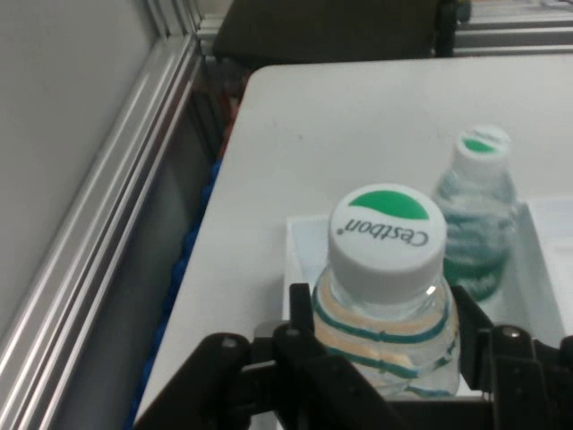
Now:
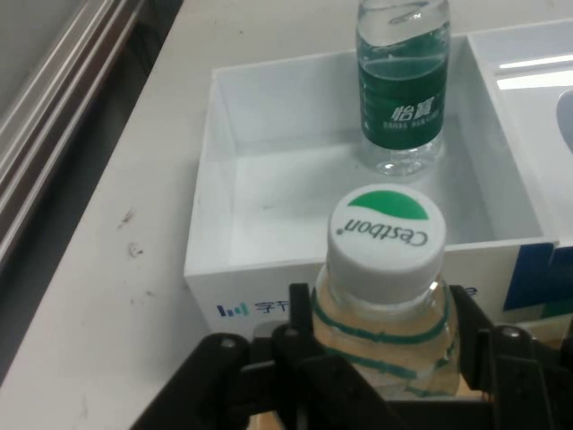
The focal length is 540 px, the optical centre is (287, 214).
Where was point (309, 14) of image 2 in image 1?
[365, 121]
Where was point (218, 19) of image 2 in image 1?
[278, 120]
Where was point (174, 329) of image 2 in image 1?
out of view
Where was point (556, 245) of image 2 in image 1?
out of view
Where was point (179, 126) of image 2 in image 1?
[247, 244]
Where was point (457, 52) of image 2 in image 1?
[517, 214]
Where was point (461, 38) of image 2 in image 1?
[522, 205]
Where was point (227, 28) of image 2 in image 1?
[287, 131]
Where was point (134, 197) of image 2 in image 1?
[211, 323]
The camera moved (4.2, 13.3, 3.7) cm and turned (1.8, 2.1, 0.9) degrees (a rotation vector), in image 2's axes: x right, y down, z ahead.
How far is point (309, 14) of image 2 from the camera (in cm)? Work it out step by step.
Match in image 1: (365, 121)
Lens distortion: small
With the camera's turn undone = (365, 121) rotated by (-1.8, -2.1, -0.9) degrees = (343, 138)
Parallax in y = 138 - 14 = 124 px
Pixels from centre = 138 - 214 = -76 px
Depth = (focal length × move down - pixels from centre × move ahead) / parallax = (540 × 13.3 - (-76) × 3.7) / 124 = (7182 - (-281.2)) / 124 = 7463.2 / 124 = 60.2 cm
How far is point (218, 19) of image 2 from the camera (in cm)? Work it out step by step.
Match in image 1: (278, 120)
Lens distortion: small
With the camera's turn undone = (278, 120) rotated by (-1.8, -2.1, -0.9) degrees = (257, 138)
Parallax in y = 138 - 19 = 119 px
Pixels from centre = 138 - 214 = -76 px
Depth = (focal length × move down - pixels from centre × move ahead) / parallax = (540 × 13.3 - (-76) × 3.7) / 119 = (7182 - (-281.2)) / 119 = 7463.2 / 119 = 62.7 cm
